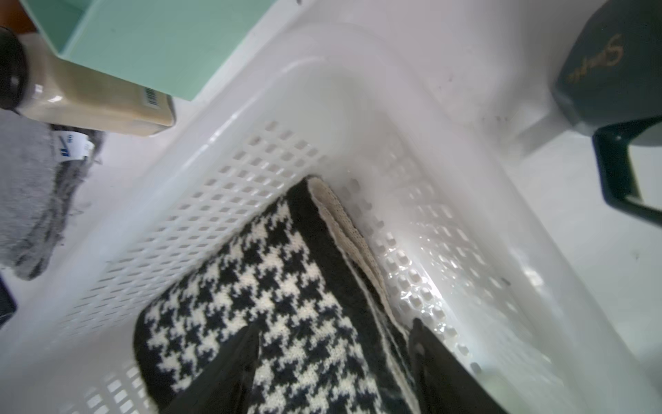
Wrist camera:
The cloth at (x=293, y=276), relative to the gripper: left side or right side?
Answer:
left
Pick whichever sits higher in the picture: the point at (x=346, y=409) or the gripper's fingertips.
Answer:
the gripper's fingertips
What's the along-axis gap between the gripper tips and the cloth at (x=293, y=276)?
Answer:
about 4.8 cm
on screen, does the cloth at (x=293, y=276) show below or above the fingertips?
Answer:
above
